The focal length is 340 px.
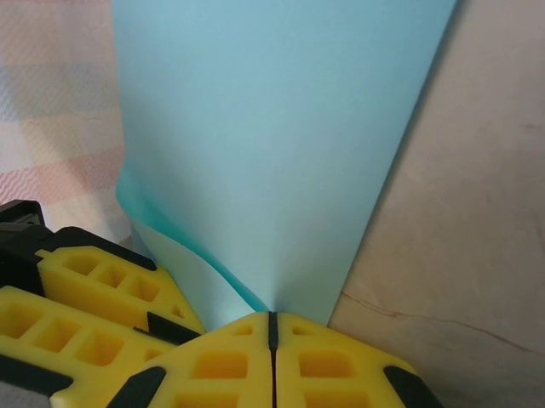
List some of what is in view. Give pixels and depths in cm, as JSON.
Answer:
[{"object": "sheet", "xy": [281, 127], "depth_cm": 7.1}]

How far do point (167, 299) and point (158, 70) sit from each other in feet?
0.25

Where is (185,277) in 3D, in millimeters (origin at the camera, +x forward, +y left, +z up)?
(124, 31, -27)

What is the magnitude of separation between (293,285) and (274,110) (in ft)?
0.14

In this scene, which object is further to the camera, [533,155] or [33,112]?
[33,112]

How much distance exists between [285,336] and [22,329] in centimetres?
7.6

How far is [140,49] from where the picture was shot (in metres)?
0.10

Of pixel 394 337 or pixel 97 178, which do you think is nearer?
pixel 394 337

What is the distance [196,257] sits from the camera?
0.12 metres

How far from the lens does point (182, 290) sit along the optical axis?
127 mm

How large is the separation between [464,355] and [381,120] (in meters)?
0.04

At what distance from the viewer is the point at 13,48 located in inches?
7.46

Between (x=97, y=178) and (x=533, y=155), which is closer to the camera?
(x=533, y=155)

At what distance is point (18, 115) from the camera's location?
23.5cm

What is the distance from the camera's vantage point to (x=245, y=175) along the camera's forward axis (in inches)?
3.31

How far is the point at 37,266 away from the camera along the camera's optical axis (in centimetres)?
11.0

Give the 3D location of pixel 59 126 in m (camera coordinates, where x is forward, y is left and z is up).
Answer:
(0.179, 0.113, 0.043)

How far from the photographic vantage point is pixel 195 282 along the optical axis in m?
0.12
